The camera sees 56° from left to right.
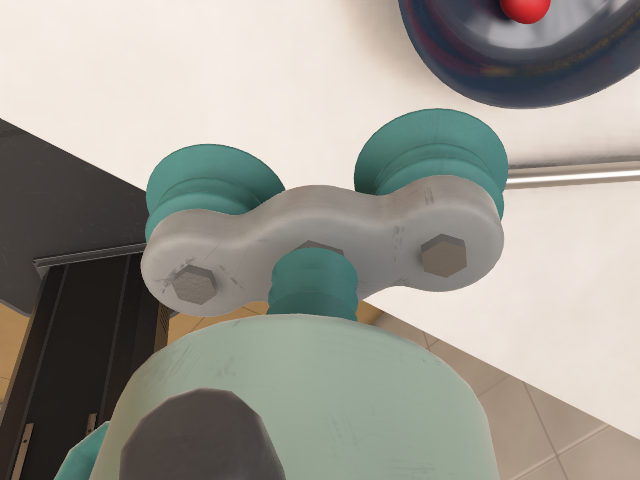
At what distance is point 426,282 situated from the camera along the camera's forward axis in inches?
4.54

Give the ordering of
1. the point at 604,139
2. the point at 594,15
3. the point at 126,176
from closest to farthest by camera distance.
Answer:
the point at 594,15
the point at 126,176
the point at 604,139

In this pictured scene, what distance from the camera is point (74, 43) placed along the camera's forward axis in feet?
1.08

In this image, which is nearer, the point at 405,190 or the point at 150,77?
the point at 405,190

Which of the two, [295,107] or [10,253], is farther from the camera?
[10,253]

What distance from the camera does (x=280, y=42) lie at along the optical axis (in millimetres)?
344

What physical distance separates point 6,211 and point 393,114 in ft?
2.88

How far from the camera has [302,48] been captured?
0.35 metres

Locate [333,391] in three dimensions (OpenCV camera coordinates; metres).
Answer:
(0.001, 0.015, 0.061)

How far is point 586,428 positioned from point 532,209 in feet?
2.72

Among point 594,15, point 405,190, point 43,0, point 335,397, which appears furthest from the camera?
point 594,15

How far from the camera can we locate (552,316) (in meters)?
0.54

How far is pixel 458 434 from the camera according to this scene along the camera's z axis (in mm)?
65

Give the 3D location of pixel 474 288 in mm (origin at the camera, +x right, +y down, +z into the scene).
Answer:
(130, 41, 504)

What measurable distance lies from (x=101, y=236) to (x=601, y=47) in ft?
3.10

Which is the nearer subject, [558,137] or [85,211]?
[558,137]

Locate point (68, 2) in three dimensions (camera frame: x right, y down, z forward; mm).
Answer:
(-133, -125, 316)

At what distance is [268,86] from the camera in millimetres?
361

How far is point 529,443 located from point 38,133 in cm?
111.7

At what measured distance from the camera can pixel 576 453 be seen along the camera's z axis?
1.11 metres

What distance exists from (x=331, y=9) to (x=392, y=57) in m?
0.05

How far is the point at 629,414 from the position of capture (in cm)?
67.7

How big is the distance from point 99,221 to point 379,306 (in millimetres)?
726
